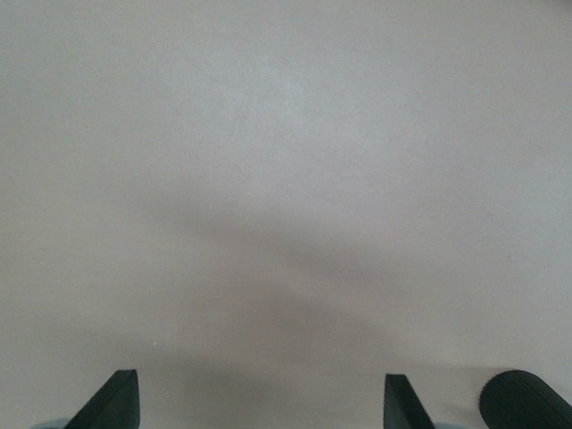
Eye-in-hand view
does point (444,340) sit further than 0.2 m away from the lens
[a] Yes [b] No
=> a
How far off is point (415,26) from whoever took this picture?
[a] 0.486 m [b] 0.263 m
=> a
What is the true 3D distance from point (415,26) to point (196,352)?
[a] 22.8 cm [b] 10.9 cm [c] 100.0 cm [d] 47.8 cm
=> d
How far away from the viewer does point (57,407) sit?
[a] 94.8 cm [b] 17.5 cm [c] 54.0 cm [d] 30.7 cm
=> c
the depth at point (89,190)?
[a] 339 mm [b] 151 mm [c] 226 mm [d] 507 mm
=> d
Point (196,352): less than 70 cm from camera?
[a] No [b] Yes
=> b
